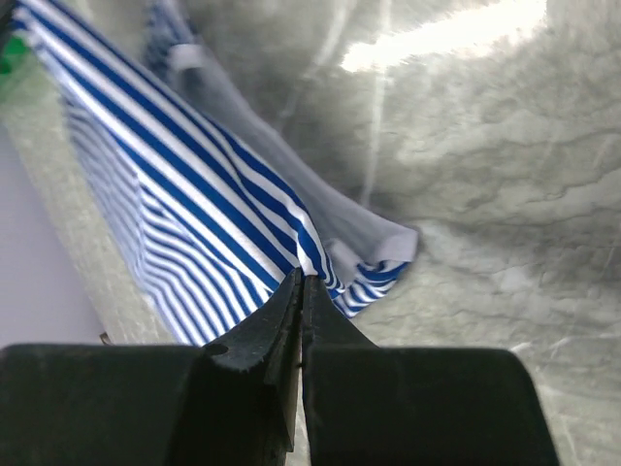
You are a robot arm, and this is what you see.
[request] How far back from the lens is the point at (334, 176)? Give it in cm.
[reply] 18.3 centimetres
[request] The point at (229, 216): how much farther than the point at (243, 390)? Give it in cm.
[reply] 11.4 centimetres
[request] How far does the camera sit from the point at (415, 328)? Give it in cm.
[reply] 18.7 centimetres
